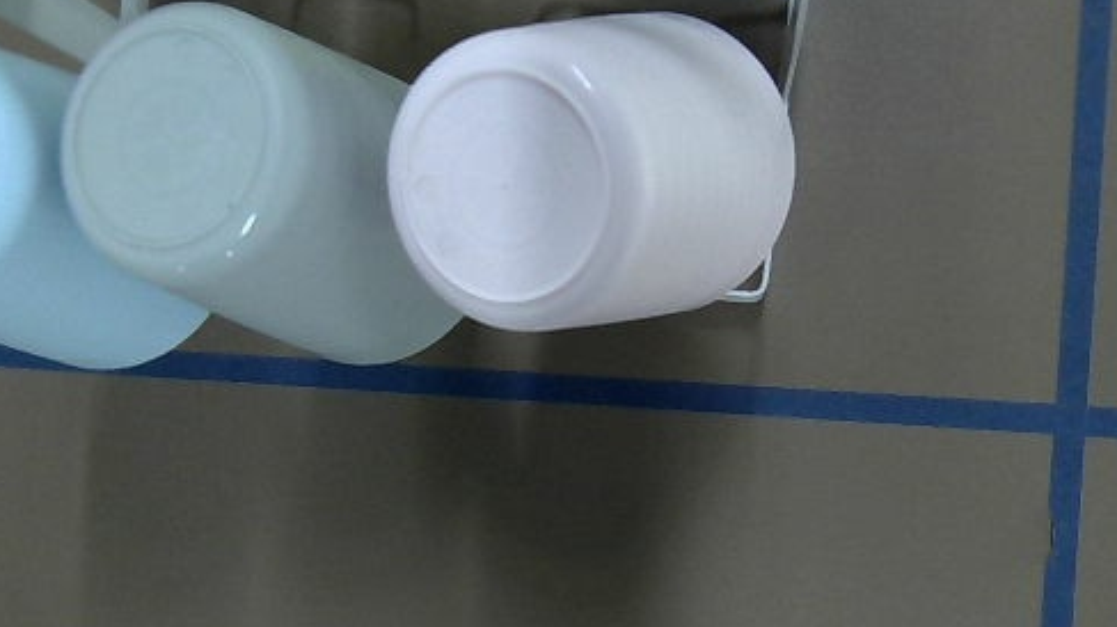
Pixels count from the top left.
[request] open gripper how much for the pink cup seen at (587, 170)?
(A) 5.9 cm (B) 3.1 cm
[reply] A
